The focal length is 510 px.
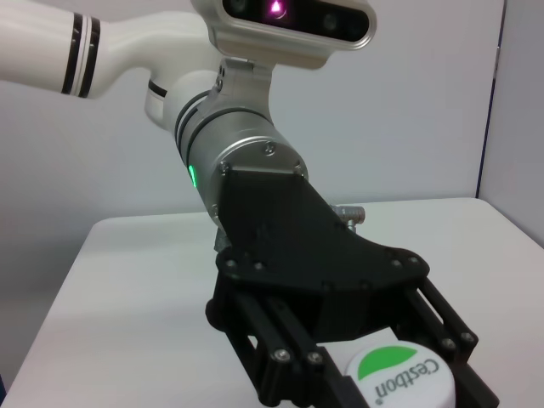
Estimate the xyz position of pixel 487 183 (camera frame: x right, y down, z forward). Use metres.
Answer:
(0.325, -0.034, 0.802)

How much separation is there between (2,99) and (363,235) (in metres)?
0.513

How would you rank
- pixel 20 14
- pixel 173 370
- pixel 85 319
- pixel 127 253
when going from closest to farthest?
pixel 20 14
pixel 173 370
pixel 85 319
pixel 127 253

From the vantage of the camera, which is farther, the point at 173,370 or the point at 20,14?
the point at 173,370

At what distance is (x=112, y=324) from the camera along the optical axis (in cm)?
53.1

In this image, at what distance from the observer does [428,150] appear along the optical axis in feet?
2.578

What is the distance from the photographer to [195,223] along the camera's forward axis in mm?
743

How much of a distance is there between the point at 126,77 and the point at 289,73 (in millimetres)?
219

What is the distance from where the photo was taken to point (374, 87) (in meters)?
0.736

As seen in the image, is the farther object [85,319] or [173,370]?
[85,319]

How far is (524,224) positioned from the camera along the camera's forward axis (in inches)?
28.24

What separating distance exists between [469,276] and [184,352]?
338mm

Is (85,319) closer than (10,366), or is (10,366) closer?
(85,319)

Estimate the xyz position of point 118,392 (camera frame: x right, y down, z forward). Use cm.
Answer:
(-13.6, 16.0, 44.3)

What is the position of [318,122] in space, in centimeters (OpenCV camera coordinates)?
(5.9, -12.0, 74.7)

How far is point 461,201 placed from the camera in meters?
0.810

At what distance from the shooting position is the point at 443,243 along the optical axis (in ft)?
2.238

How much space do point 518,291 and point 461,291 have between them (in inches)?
2.41

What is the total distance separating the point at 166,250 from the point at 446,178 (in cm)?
44.4

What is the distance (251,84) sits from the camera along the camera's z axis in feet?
0.966

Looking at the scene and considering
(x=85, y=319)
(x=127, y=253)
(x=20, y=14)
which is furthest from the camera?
(x=127, y=253)

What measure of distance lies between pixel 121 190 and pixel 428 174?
0.467 m

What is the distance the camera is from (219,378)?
17.98 inches
